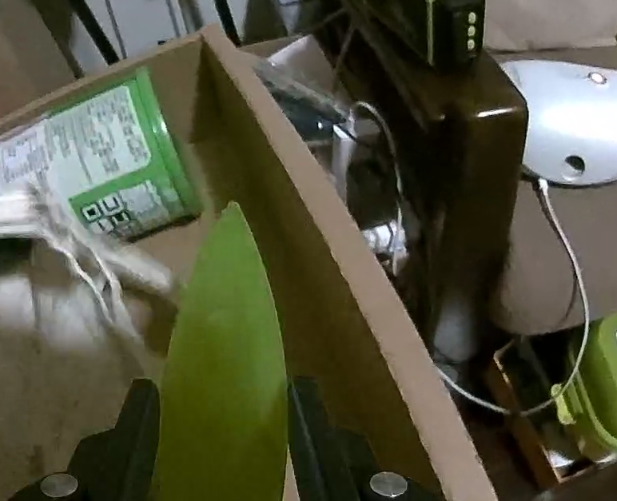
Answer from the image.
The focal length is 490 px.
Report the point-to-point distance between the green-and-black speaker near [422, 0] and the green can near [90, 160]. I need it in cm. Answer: 30.3 centimetres.
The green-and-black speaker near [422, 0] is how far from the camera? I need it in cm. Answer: 37.6 centimetres.
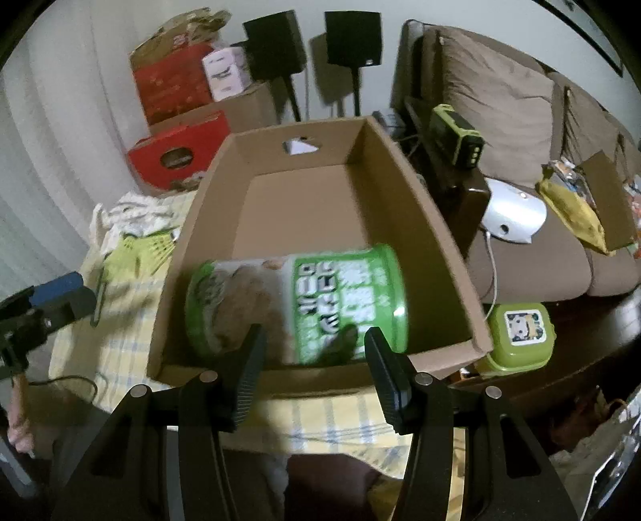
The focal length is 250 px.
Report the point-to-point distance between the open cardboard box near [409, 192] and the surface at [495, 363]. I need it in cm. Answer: 55.6 centimetres.
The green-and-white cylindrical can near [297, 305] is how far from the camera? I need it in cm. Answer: 14.3 centimetres.
